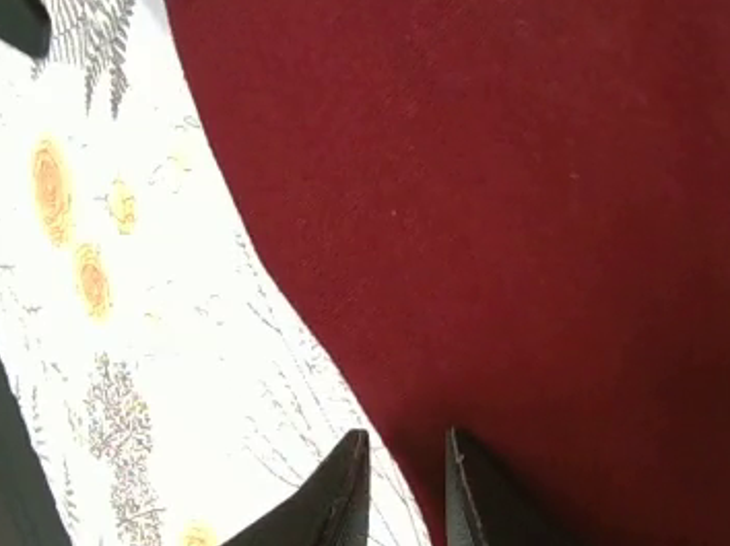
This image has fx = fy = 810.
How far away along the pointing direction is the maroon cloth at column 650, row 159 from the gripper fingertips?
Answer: 1.0 cm.
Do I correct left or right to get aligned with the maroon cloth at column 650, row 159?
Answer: Right.
